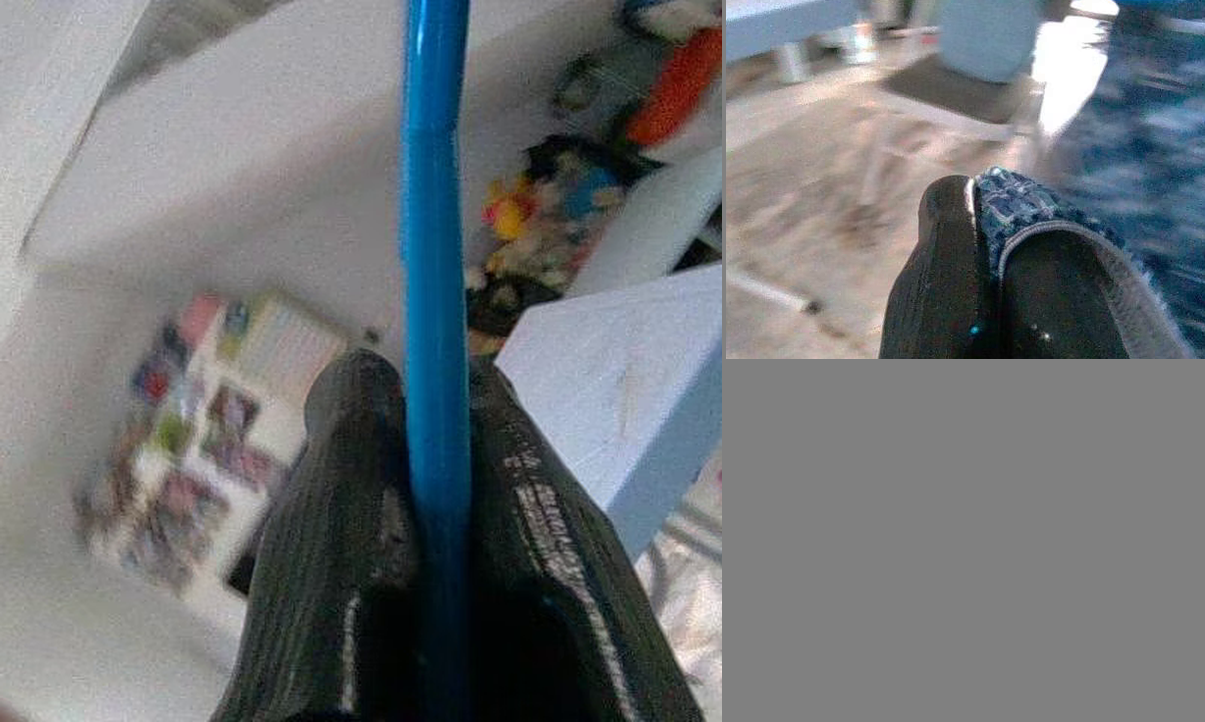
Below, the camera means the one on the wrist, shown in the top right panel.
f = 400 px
Operator: Say the depth of the point at 1025,201.
(A) 30.1 centimetres
(B) 7.8 centimetres
(C) 15.3 centimetres
Robot: (B) 7.8 centimetres
Operator: Check whether the distance from the camera to the point at 937,190 exceeds 4.6 centimetres.
(A) No
(B) Yes
Robot: (B) Yes
Operator: I'm trying to tell which is farther from the camera, the point at 913,100 or the point at 997,284.
(A) the point at 997,284
(B) the point at 913,100
Robot: (B) the point at 913,100
Operator: Which has the larger distance to the camera, the point at 889,101 or the plaid cloth located at 1015,206?
(A) the point at 889,101
(B) the plaid cloth located at 1015,206
Robot: (A) the point at 889,101
